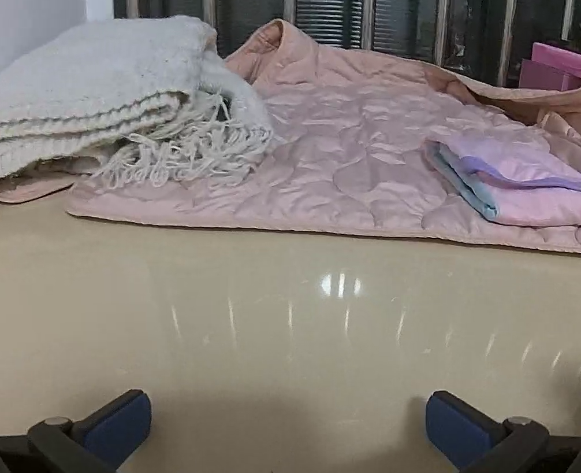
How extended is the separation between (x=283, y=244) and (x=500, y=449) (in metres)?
0.191

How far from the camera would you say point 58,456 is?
0.068 meters

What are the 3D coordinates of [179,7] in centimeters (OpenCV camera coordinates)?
(-20.1, -42.6, 69.9)

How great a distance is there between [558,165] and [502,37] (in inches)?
19.81

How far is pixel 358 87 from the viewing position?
643 mm

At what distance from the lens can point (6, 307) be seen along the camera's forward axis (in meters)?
0.201

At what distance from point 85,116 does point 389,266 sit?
10.04 inches

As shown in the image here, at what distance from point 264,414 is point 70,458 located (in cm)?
9.1

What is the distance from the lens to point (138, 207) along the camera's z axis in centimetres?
28.4

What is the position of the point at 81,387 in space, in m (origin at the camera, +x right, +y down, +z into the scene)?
(-0.087, 0.060, 0.156)

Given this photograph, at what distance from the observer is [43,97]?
31.5 cm

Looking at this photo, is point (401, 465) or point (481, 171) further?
point (481, 171)

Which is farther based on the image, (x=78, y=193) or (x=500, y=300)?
(x=78, y=193)

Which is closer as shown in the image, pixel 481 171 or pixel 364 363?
pixel 364 363

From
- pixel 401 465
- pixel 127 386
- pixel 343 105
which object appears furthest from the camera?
pixel 343 105

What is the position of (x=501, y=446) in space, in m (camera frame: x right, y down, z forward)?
(0.045, 0.042, 0.075)

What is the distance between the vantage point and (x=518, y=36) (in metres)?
0.672

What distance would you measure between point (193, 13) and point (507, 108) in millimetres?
541

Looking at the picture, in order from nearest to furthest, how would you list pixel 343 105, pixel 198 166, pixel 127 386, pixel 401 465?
pixel 401 465 < pixel 127 386 < pixel 198 166 < pixel 343 105

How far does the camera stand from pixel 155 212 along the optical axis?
27.9cm

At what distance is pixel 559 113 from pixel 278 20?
0.443m

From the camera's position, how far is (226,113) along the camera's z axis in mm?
347

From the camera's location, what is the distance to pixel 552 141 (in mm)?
451
